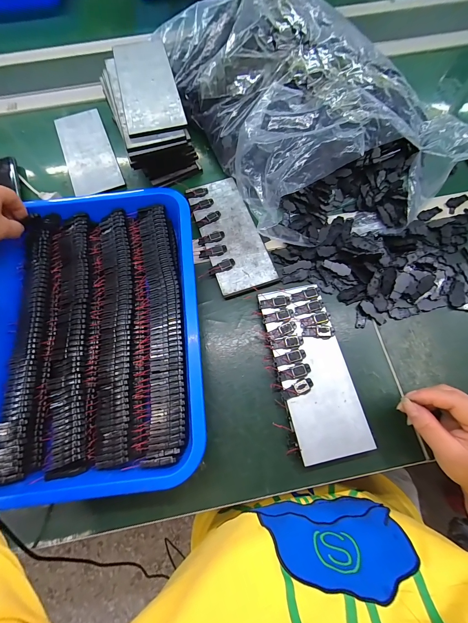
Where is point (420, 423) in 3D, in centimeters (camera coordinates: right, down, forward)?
(18.4, 11.0, 26.7)

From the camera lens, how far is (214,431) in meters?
0.312

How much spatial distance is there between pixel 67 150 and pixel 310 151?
0.417 metres

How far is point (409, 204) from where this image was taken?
37.8 cm

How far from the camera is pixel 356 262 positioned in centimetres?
36.8

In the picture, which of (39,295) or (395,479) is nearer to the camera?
(39,295)

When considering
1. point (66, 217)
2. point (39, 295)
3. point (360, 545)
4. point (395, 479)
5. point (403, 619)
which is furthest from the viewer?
point (395, 479)

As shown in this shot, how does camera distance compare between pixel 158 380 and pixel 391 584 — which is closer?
pixel 391 584

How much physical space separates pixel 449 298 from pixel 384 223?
0.133m

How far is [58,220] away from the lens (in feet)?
1.256

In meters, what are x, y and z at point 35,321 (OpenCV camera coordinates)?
(-0.239, 0.012, 0.326)

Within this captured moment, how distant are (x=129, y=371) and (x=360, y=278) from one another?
1.038 feet

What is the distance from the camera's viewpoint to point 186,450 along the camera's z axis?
10.74 inches

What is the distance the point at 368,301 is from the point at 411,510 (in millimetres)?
330

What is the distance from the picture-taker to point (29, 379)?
1.001 ft

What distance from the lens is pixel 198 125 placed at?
0.475 m

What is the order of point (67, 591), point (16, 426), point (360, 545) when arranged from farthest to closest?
point (67, 591) → point (16, 426) → point (360, 545)

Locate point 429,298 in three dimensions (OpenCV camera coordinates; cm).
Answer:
(25.6, -1.7, 35.4)

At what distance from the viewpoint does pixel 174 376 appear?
0.987 feet

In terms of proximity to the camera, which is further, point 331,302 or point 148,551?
point 148,551

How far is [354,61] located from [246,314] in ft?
1.390

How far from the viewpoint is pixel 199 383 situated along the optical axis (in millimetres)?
287

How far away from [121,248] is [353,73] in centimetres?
43.1
